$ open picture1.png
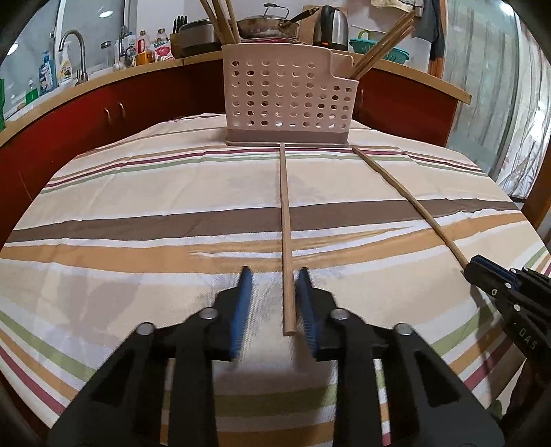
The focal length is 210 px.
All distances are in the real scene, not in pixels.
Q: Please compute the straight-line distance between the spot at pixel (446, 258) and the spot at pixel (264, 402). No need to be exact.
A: 0.18m.
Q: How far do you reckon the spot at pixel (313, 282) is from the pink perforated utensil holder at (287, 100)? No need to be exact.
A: 0.23m.
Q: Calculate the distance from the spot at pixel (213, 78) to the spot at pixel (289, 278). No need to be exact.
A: 0.90m.
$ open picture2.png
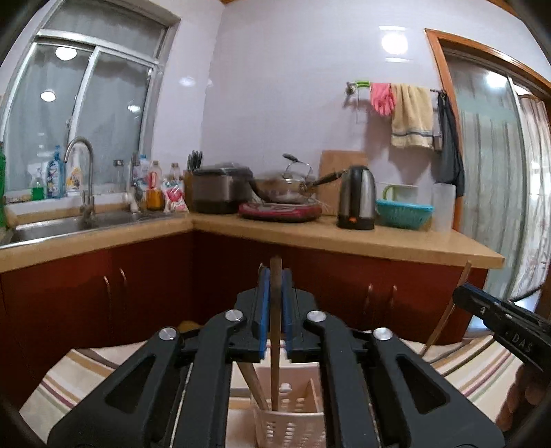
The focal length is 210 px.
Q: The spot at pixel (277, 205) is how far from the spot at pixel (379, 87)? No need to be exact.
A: 0.83m.
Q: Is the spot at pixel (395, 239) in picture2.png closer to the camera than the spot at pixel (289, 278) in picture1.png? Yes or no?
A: No.
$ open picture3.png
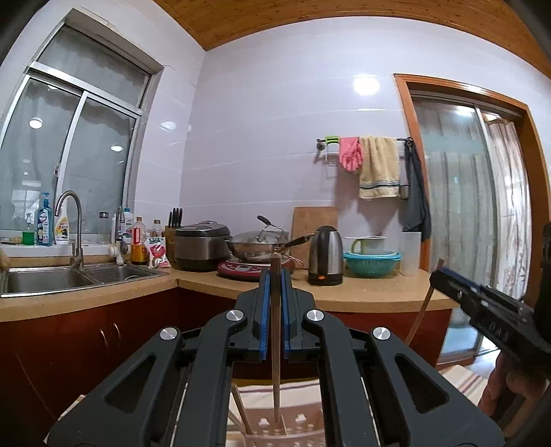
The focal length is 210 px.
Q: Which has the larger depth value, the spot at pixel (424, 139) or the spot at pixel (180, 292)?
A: The spot at pixel (424, 139).
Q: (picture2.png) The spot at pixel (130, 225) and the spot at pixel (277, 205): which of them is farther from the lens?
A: The spot at pixel (277, 205).
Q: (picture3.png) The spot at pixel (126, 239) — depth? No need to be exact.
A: 0.99m.
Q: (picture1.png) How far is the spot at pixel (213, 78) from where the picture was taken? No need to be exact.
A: 0.71m.
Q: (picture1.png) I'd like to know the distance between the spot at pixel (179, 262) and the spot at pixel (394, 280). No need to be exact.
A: 0.15m.
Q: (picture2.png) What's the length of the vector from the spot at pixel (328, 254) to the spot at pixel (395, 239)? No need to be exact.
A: 0.23m.
